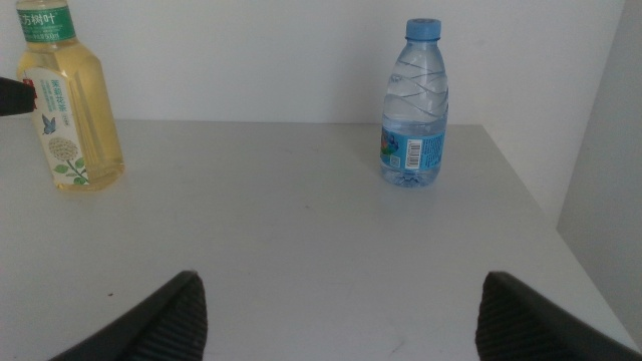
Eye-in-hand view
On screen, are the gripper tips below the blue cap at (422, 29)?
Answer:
Yes
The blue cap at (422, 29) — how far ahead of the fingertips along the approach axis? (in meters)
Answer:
Around 0.34 m
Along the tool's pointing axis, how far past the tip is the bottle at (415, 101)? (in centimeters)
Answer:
Around 34 cm
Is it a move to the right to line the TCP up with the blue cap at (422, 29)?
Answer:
Yes
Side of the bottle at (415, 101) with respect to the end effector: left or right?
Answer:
Right
